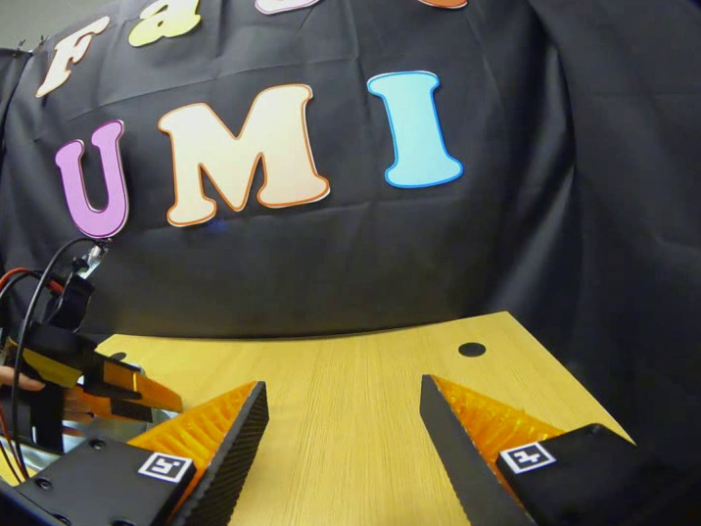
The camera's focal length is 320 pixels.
the wooden table at 342,398 camera depth: 505 millimetres
camera range to pixel 118,284: 666 millimetres
camera range to pixel 467,274: 685 millimetres
